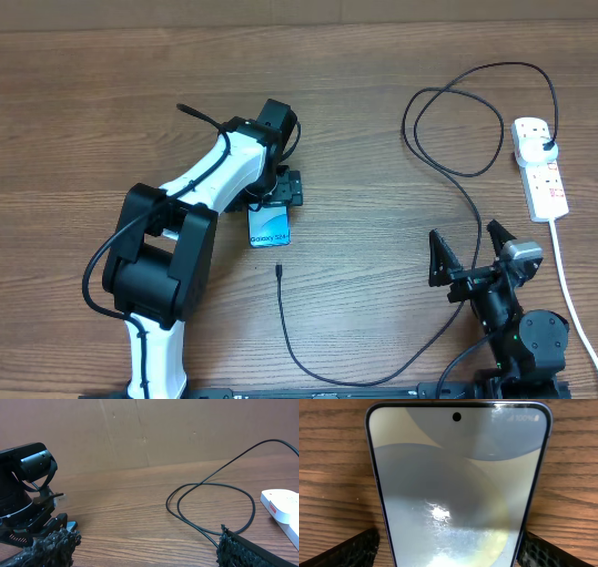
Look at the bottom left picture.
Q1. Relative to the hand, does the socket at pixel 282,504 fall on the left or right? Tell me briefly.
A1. Hmm, right.

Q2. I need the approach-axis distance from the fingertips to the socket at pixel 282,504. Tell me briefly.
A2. Approx. 6.1in.

